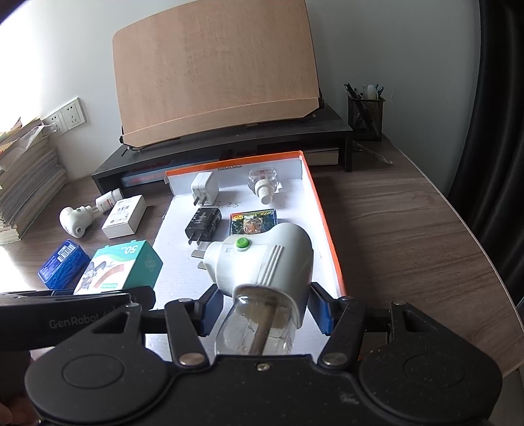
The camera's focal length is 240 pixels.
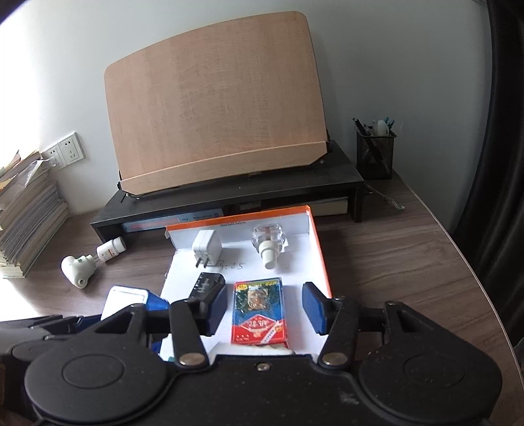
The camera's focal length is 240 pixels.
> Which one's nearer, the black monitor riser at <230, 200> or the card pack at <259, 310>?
the card pack
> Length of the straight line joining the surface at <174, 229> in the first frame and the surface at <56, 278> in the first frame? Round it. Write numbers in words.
eight inches
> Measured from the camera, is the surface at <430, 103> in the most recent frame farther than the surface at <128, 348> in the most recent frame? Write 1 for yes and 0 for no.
1
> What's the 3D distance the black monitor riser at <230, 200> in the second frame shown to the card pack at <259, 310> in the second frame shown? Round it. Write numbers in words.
seven inches
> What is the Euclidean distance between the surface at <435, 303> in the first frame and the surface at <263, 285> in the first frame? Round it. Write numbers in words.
eight inches
